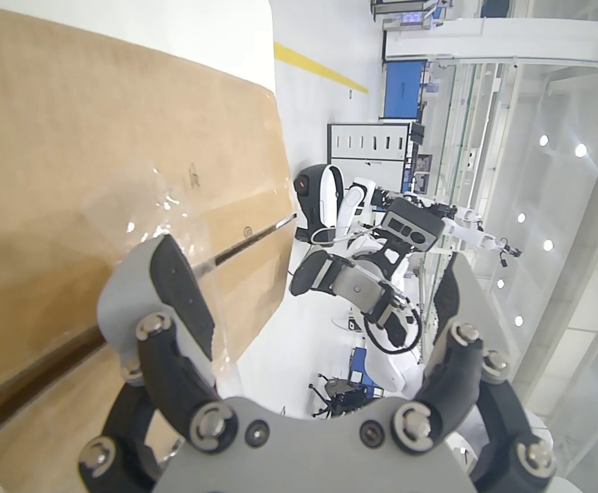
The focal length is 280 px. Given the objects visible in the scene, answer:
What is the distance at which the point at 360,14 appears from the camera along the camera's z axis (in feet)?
11.115

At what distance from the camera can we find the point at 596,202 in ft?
13.124

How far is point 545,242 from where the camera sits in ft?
16.757

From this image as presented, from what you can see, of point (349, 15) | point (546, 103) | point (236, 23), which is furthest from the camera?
point (546, 103)

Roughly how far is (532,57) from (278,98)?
15.464ft

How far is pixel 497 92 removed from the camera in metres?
5.234

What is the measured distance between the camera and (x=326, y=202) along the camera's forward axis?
2198 millimetres

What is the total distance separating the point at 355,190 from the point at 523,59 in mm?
4466

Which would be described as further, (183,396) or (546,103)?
(546,103)

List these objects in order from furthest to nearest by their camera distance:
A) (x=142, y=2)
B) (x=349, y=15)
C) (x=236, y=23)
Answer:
(x=349, y=15) > (x=236, y=23) > (x=142, y=2)

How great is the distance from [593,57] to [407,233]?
227.99 inches

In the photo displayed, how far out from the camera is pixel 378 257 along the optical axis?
0.385 metres

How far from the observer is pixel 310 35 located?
85.53 inches

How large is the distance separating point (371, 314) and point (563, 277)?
668.1 centimetres

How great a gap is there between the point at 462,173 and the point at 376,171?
458.6 cm

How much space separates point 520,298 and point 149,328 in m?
7.724

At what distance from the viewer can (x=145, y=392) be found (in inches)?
3.25

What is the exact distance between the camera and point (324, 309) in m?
3.767

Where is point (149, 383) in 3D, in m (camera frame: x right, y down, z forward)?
(-0.039, 0.036, 0.073)

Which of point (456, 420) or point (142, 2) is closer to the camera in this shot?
point (456, 420)

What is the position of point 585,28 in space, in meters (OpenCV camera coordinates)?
(4.197, -3.233, 3.223)

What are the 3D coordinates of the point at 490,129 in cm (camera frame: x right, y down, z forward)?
(413.6, -254.5, 550.8)

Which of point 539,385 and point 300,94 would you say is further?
point 539,385
